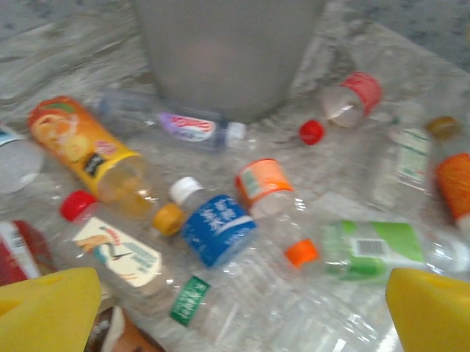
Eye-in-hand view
If the photo is rotated 90 degrees clockwise, which ends up farther left: the green-labelled bottle at 366,249 or the orange juice bottle at 88,150?
The green-labelled bottle.

If the two objects switched spots, which would shift right in the camera's view, the orange juice bottle at 88,150 or the blue-labelled bottle at 218,229?
The orange juice bottle.

If you cropped inward from the left edge of this photo, which would be cut off first, the blue-labelled bottle at 218,229 or the green-labelled bottle at 366,249?
The blue-labelled bottle.

If the image is cropped to the columns between its left edge and the orange juice bottle at 88,150's center, is the green-labelled bottle at 366,249's center inside the crop?
No.

